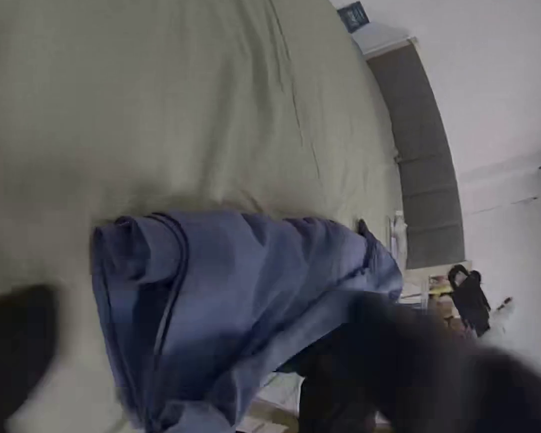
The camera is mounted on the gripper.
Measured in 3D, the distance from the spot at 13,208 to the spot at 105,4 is 135 mm.
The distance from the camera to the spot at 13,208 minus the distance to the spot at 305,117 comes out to -287 mm.
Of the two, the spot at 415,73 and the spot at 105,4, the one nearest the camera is the spot at 105,4.
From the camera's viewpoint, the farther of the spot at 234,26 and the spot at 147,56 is the spot at 234,26.
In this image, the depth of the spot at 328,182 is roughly 427 mm.
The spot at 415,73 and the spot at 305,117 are 1275 mm apart.
